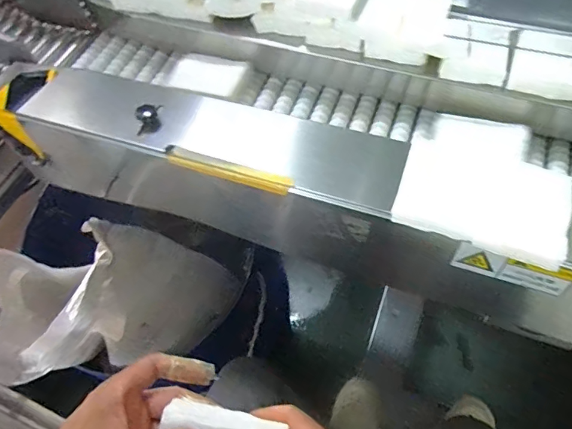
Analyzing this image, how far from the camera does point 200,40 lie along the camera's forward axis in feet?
2.184

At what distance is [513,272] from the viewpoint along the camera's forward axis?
1.393ft

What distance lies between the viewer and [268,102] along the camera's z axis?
62.2 centimetres

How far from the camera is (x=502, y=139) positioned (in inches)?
20.37

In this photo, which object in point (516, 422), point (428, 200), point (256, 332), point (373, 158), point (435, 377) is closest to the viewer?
point (428, 200)

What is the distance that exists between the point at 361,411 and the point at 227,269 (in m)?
0.423

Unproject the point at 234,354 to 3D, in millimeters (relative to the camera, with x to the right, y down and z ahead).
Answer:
(-111, 303, 995)

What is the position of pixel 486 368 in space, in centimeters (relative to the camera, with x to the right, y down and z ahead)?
(54.0, 41.5, 121.1)

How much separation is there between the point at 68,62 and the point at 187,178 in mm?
287

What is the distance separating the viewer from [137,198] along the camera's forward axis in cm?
83.7

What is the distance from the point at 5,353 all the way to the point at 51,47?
51.4 centimetres

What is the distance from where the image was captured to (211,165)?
18.88 inches

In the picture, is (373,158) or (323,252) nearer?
(373,158)

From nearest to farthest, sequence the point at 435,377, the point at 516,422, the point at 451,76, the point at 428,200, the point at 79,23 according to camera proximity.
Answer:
1. the point at 428,200
2. the point at 451,76
3. the point at 79,23
4. the point at 516,422
5. the point at 435,377

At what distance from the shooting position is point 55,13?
2.444 ft

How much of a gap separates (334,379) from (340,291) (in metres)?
0.275

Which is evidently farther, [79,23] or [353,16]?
[79,23]

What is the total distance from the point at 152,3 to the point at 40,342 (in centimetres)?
51.5

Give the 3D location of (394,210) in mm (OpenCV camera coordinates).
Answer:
(102, -4, 421)

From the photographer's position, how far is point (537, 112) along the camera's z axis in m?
0.563

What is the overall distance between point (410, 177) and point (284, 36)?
28.2 centimetres

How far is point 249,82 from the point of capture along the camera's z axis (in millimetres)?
634

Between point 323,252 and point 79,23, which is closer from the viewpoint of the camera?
point 79,23
